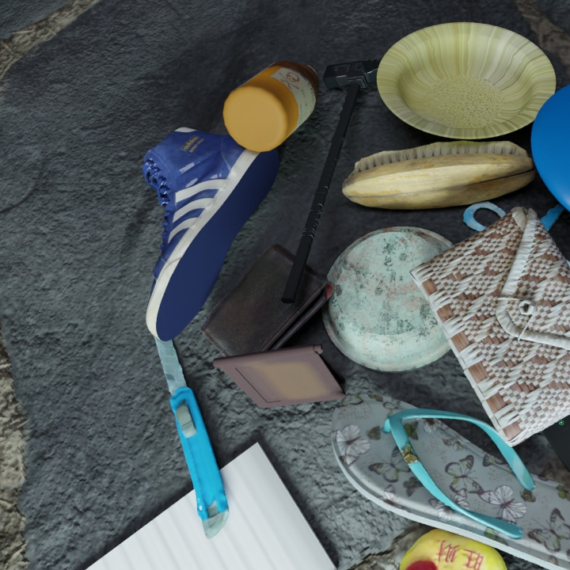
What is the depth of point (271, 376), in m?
0.636
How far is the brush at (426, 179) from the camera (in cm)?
73.4
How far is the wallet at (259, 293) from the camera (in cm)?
71.0
